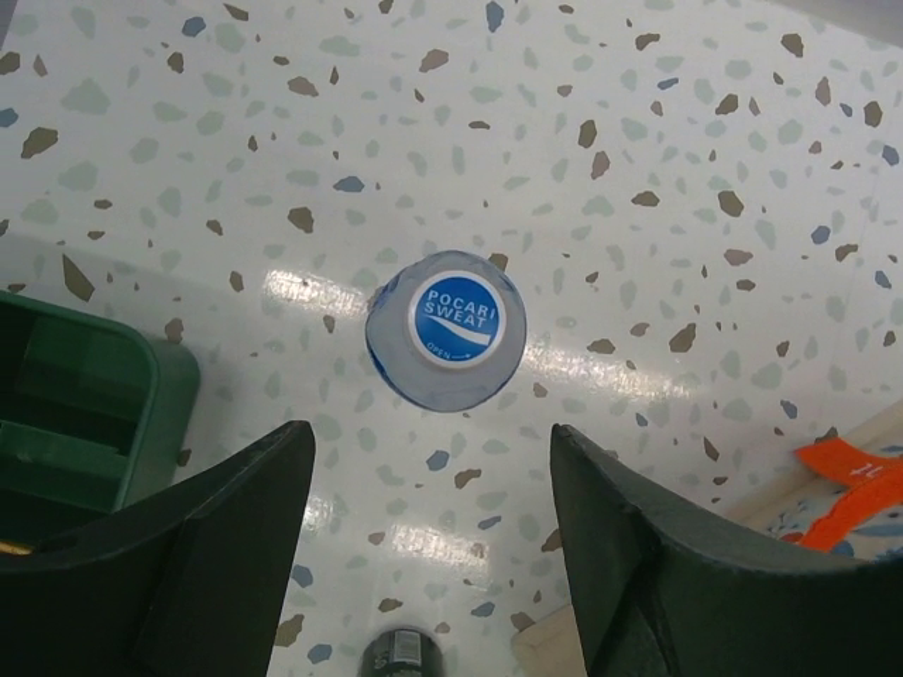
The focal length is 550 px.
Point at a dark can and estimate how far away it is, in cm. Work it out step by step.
Location: (398, 656)
Edge pixels: (364, 652), (440, 652)
Size in pixels = 440 − 364 = 76 px
Real size ≈ 4.8 cm
Depth = focal length × real size ÷ size in pixels = 550 × 4.8 ÷ 76 = 34.7 cm
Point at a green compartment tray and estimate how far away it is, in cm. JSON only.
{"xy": [71, 409], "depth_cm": 33.5}
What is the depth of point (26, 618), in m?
0.050
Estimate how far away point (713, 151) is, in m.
0.386
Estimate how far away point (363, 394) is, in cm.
36.1
